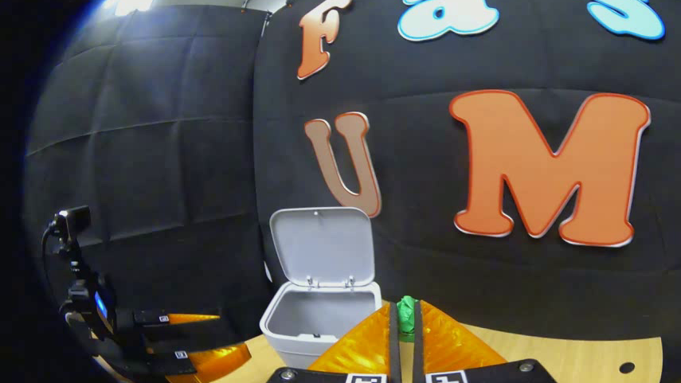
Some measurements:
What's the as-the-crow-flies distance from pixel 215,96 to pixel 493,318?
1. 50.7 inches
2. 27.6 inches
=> 1
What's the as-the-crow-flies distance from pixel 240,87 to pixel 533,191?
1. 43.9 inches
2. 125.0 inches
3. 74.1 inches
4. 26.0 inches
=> 1
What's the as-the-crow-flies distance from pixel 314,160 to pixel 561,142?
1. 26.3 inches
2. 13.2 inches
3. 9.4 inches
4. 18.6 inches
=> 1
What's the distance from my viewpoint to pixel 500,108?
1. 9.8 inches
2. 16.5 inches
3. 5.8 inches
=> 2
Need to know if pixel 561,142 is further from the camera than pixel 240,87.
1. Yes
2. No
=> 2
